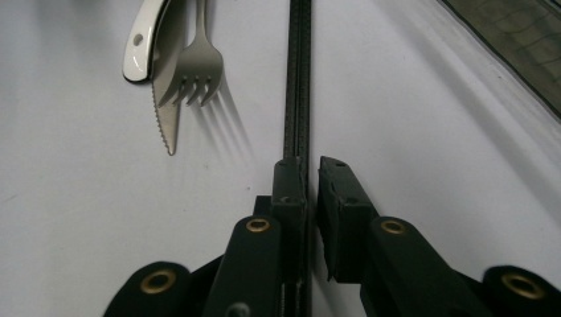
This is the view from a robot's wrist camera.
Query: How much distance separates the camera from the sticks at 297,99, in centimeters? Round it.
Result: 14 centimeters
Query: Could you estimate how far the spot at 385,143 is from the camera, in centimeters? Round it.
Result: 12 centimeters
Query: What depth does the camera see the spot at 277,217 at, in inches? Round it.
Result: 3 inches
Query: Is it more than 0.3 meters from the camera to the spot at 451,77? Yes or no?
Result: no
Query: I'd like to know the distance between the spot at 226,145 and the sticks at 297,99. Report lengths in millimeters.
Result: 39 millimeters
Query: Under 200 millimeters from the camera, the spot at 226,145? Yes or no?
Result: yes
